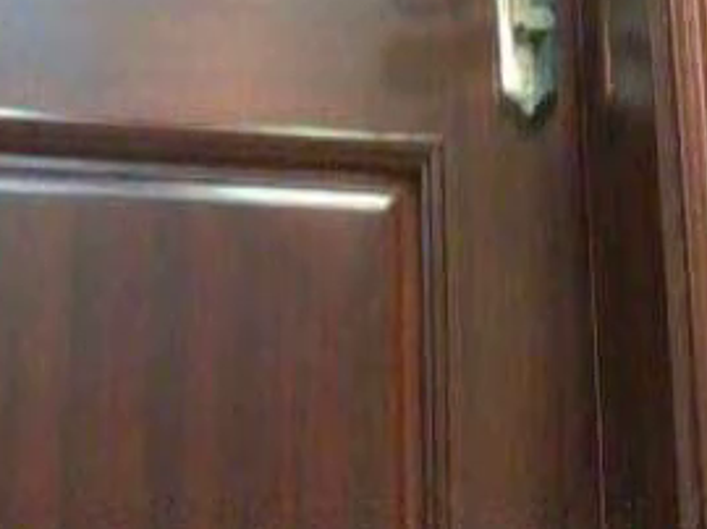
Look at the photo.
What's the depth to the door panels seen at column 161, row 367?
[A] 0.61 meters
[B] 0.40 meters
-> [A] 0.61 meters
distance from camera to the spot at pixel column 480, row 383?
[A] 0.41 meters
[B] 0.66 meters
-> [B] 0.66 meters
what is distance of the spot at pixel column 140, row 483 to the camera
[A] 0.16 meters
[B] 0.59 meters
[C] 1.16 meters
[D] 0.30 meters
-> [B] 0.59 meters
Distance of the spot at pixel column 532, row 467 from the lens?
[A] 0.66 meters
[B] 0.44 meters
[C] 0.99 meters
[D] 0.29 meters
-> [A] 0.66 meters
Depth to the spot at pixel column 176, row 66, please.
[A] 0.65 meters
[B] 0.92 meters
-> [A] 0.65 meters
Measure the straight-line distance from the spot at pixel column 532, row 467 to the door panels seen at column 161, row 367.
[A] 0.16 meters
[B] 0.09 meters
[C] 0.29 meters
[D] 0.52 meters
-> [C] 0.29 meters
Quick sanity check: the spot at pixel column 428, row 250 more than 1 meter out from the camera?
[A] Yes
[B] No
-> [B] No
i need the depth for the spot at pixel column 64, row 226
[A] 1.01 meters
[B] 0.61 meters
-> [B] 0.61 meters
